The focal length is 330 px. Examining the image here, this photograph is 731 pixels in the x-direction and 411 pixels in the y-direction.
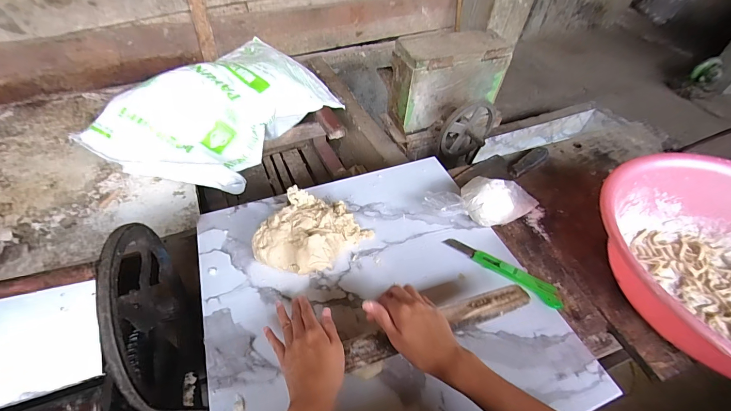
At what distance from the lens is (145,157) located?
88.8cm

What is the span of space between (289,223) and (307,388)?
0.813ft

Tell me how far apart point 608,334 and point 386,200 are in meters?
0.411

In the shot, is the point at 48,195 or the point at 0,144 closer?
the point at 48,195

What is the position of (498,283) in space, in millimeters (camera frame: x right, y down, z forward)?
(205, 121, 512)

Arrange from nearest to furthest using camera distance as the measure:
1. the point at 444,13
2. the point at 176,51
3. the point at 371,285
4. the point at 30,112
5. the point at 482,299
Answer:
the point at 482,299 < the point at 371,285 < the point at 30,112 < the point at 176,51 < the point at 444,13

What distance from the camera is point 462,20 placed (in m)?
1.777

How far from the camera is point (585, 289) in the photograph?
542 millimetres

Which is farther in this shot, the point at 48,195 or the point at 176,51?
the point at 176,51

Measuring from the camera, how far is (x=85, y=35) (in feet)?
3.694

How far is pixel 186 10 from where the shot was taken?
1.221 metres

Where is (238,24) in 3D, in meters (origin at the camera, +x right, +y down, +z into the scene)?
(-0.515, -0.734, 1.340)

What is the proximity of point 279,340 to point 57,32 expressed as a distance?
1.356m

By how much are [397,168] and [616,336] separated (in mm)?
467

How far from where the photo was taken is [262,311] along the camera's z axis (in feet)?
1.607

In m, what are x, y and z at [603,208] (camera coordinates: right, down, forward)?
(0.365, 0.004, 0.509)

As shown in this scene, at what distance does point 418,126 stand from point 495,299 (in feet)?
2.379

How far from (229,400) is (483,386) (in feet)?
0.998

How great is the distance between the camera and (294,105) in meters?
1.047

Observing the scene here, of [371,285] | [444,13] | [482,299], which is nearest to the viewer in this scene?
[482,299]

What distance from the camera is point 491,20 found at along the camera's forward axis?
1.651 meters

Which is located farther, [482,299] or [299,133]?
[299,133]

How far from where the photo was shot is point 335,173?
3.816 feet
